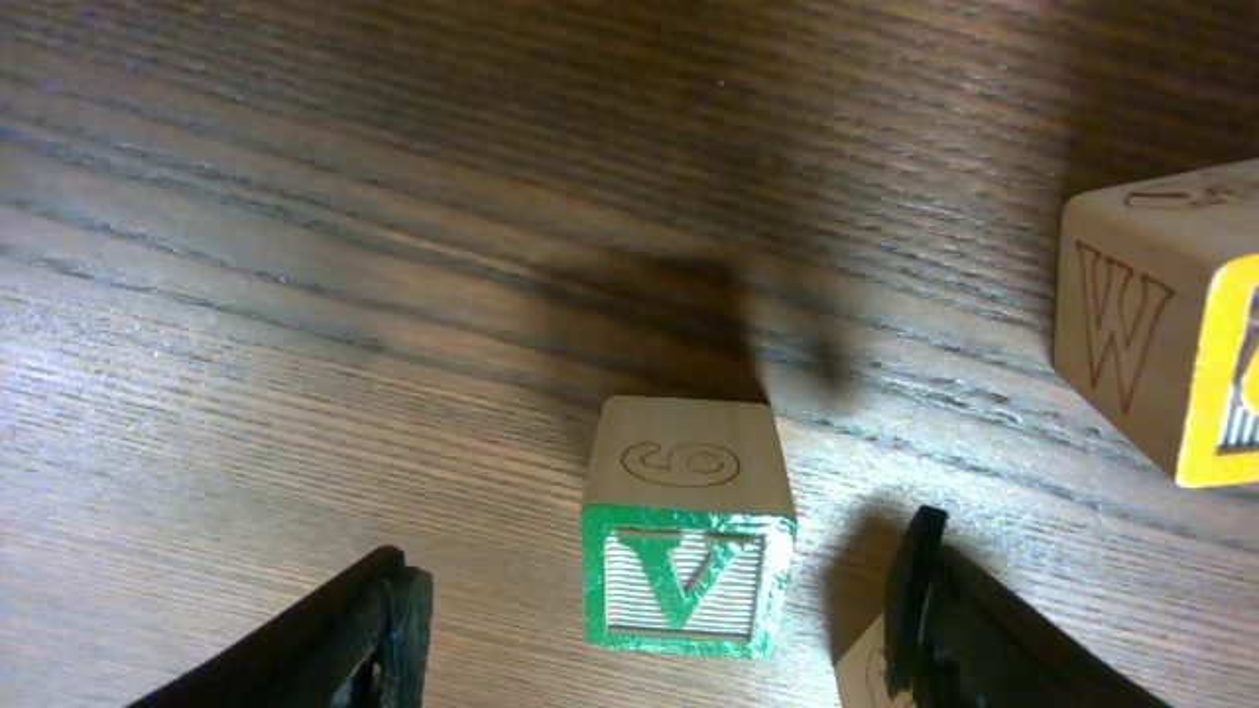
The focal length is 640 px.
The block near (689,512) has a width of 29mm.
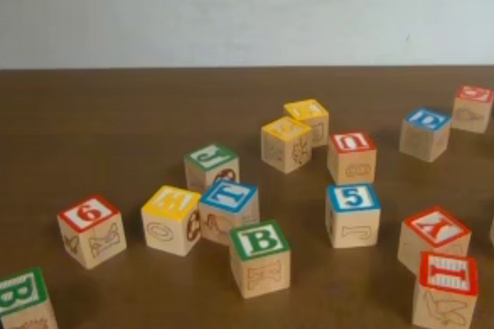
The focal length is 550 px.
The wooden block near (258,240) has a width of 34mm.
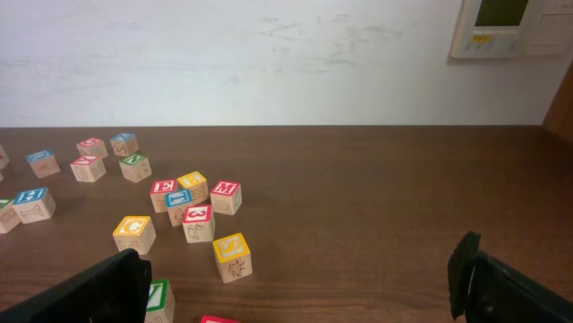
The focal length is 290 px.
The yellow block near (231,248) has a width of 30mm.
